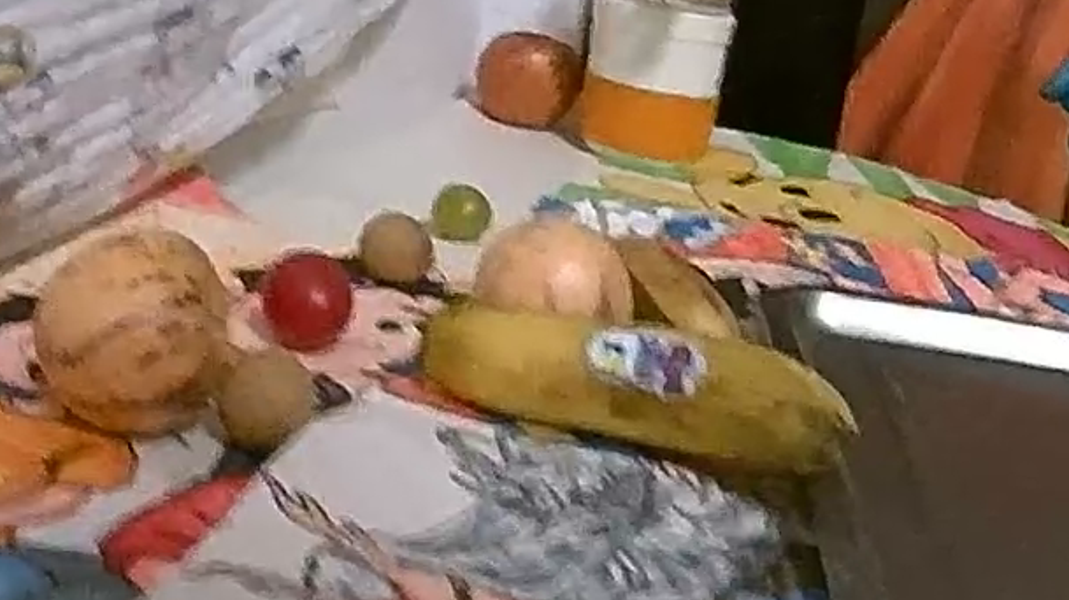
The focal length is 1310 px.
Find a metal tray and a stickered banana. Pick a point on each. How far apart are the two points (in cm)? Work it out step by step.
Metal tray: at (1059, 535), depth ≈ 35.8 cm
Stickered banana: at (727, 400), depth ≈ 35.0 cm
Offset across the image ≈ 11.9 cm
Depth offset = 35.8 − 35.0 = 0.8 cm
Total distance = √(offset across the image² + depth offset²) = √(11.9² + 0.8²) = 11.9 cm
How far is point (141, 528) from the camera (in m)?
0.305
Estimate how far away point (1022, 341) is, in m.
0.497
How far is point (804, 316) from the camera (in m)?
0.505
